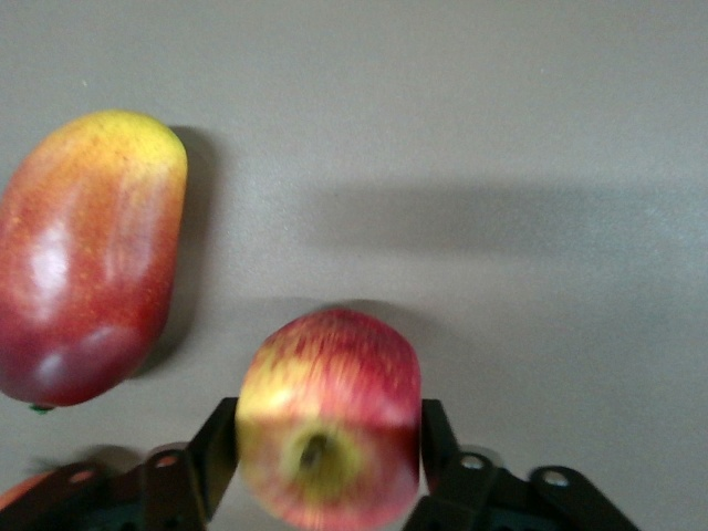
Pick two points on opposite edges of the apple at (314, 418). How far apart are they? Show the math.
Physical size: about 5.8 cm
Edges: (236, 416), (419, 422)
Size in the image = sqrt((419 - 236)^2 + (422 - 416)^2) = 183 px
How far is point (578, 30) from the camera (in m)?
0.176
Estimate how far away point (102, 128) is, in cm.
15.1
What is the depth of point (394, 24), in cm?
18.0
